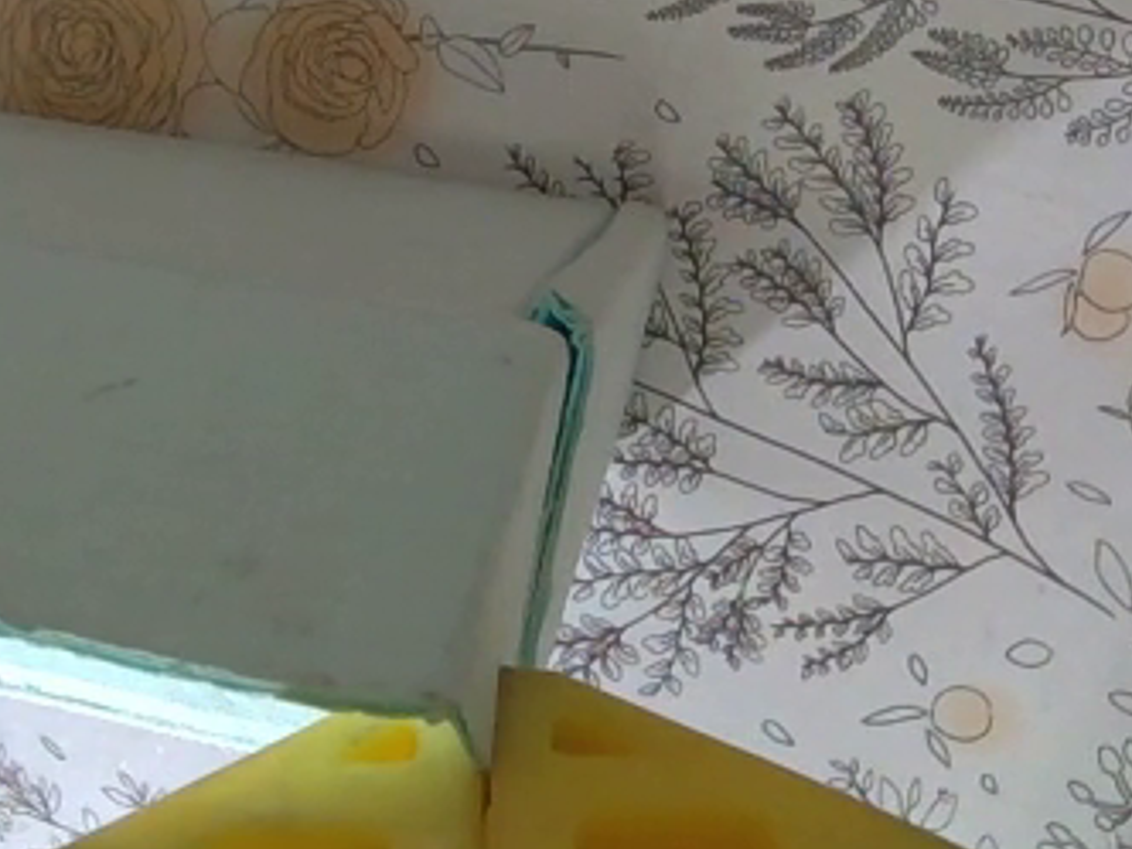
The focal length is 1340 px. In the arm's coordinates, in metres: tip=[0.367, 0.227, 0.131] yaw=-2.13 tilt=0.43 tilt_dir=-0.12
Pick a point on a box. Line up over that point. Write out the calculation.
Box: pixel (209, 444)
Going straight down, the gripper lands at: (615, 426)
Gap right in the image ≈ -0.017 m
Gap up in the image ≈ 0.023 m
Image right, in the arm's axes = (cos(yaw), sin(yaw)) = (cos(-2.13), sin(-2.13)) = (-0.531, -0.848)
Image up, in the arm's axes = (-sin(yaw), cos(yaw)) = (0.848, -0.531)
Move = gap right × image right + gap up × image up = -0.017 × (-0.531, -0.848) + 0.023 × (0.848, -0.531) = (0.029, 0.002) m
Goal = tip + move = (0.367, 0.227) + (0.029, 0.002) = (0.396, 0.229) m
Length of the move = √(0.029² + 0.002²) = 0.029 m
Lined up to begin with (within 0.02 m)? 0.029 ≥ 0.02, so no
